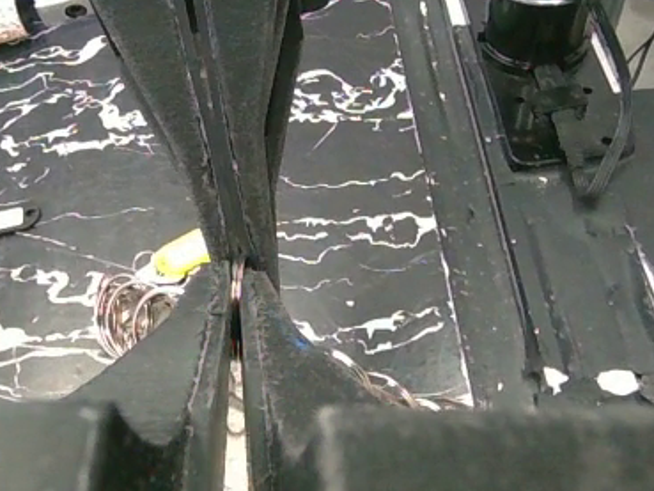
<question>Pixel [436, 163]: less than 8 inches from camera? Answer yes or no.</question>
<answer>No</answer>
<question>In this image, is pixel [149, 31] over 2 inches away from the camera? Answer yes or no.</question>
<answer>Yes</answer>
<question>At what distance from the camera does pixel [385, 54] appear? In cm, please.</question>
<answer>It's 48.6 centimeters away.</answer>
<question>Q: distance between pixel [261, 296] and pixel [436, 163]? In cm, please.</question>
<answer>~33.3 centimeters</answer>
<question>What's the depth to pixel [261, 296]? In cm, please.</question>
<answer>Maybe 12.1 centimeters.</answer>
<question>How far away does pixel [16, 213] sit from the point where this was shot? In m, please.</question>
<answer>Looks like 0.438 meters.</answer>
